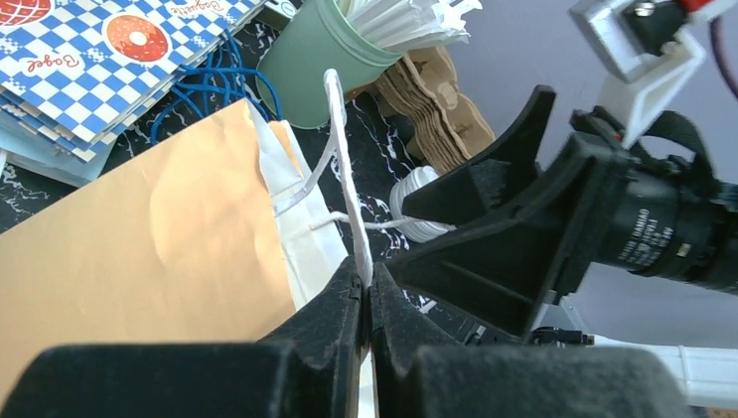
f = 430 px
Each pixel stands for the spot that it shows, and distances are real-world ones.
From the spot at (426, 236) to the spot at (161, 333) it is 0.408 metres.
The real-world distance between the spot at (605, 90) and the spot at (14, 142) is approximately 0.383 metres.
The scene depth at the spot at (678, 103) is 0.553 metres.
